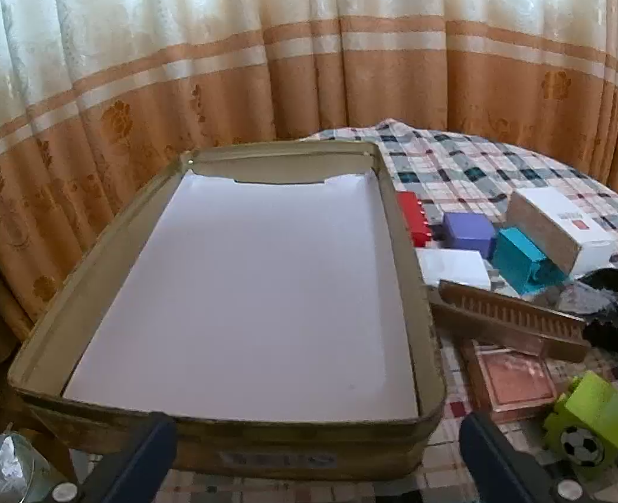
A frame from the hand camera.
> Give me the difference in range between pixel column 314, row 191 and pixel column 453, row 287, the first being farther. Give it in inches.
6.3 in
> From the camera, how far is pixel column 232, row 256, in inches?
10.4 in
> Seen from the camera, which is farther off, pixel column 320, row 473 or pixel column 340, row 7?
Pixel column 340, row 7
> What is the distance between pixel column 340, row 7 and pixel column 453, row 287, measured point to point, in inches?
22.2 in
> How far does the camera sit from pixel column 249, row 477, in inches?
5.1 in
